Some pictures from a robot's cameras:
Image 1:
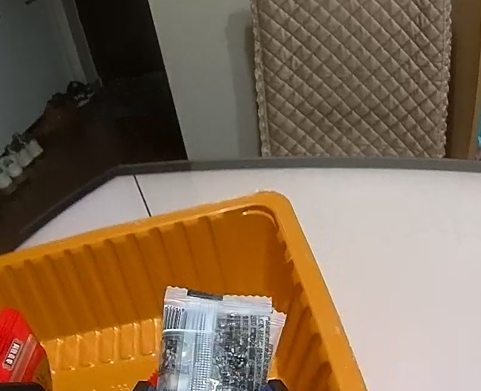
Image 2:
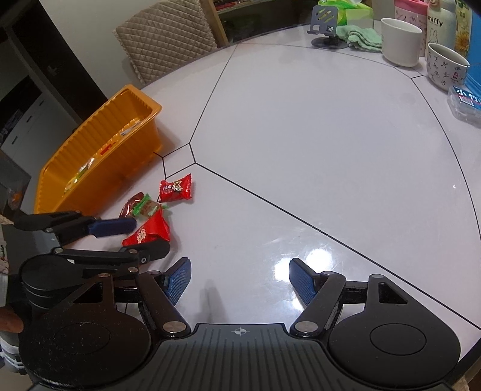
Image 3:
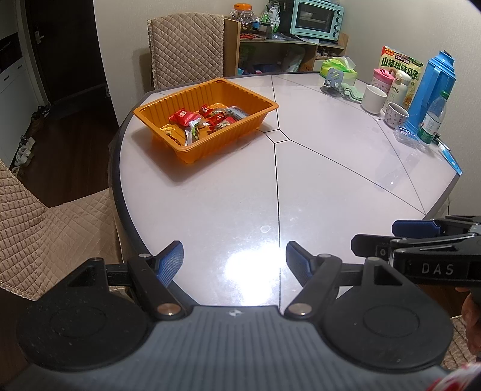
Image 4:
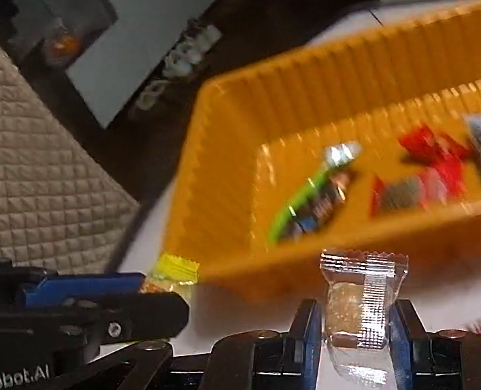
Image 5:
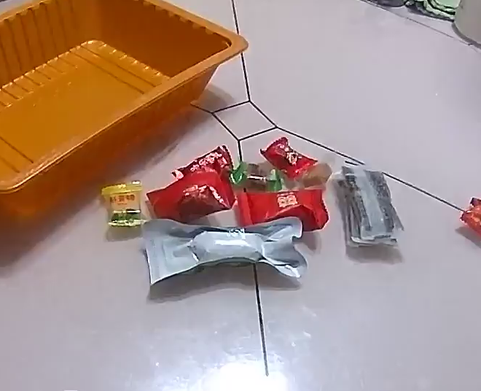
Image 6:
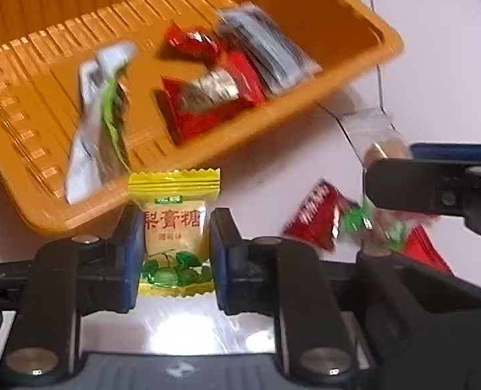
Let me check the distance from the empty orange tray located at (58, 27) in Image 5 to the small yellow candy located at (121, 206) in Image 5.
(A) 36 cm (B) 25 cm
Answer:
B
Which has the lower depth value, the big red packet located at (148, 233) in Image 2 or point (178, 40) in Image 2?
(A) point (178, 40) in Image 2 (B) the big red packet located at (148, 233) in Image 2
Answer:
B
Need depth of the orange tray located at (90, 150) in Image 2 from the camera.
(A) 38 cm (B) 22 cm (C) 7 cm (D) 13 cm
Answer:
A
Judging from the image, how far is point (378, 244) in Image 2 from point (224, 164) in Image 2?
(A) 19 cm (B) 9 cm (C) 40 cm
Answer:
A
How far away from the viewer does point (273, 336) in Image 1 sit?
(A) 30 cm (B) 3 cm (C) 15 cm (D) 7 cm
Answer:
C
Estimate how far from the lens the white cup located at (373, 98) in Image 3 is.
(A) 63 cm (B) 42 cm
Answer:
A
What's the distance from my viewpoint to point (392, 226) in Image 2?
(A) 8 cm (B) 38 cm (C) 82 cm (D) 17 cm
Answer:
D
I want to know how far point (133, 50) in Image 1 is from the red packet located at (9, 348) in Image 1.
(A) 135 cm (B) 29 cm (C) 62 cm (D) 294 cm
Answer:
D
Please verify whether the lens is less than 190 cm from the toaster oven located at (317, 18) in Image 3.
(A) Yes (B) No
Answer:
A
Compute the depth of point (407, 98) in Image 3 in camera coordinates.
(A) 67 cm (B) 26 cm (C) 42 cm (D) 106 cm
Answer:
A
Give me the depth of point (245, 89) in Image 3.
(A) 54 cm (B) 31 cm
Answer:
A
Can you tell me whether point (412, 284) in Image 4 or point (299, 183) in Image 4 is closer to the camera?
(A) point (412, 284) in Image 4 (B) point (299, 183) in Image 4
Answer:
A
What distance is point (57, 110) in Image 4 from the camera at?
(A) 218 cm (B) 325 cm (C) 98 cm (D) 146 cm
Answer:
A
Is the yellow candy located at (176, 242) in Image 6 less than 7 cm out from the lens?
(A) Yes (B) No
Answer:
B
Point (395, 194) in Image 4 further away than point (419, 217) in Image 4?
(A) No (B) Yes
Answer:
B
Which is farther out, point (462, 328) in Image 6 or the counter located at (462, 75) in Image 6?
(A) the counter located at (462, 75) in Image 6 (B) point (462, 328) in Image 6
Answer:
A
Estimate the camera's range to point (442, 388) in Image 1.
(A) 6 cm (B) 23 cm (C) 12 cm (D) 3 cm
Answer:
B
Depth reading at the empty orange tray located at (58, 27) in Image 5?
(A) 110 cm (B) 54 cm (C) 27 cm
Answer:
B
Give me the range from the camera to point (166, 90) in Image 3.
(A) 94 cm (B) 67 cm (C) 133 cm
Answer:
B
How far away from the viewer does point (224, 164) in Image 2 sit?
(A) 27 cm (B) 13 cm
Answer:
A
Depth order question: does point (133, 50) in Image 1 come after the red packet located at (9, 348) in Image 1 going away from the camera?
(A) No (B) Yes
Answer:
B
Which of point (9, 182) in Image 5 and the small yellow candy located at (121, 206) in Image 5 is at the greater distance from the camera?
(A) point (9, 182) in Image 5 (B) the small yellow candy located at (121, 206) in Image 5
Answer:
B
